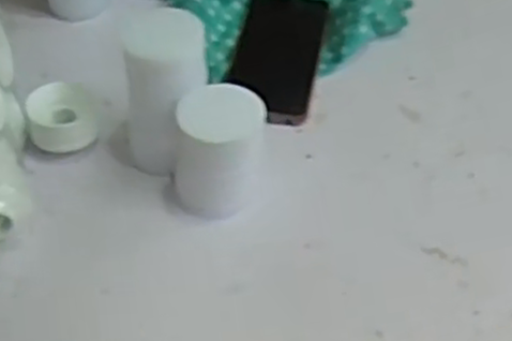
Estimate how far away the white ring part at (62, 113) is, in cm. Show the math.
Opposite edges: (26, 117), (99, 117)
Physical size ≈ 5.9 cm
Apparent size = 99 - 26 = 73 px
Focal length ≈ 810 px
Depth = focal length * physical size / apparent size = 810 * 5.9 / 73 = 65.5 cm
